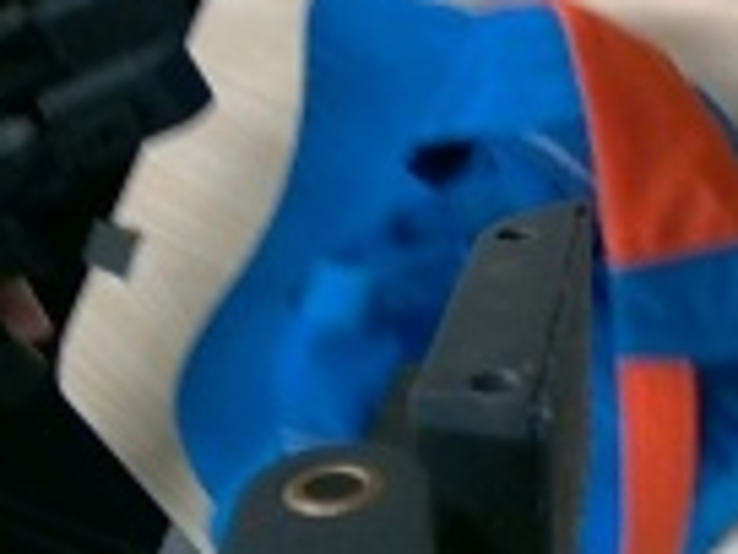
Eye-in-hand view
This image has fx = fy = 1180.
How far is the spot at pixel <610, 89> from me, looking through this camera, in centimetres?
24.1 centimetres.

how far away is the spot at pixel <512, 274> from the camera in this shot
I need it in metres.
0.092 metres.

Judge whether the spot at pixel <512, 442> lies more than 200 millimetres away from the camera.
No.

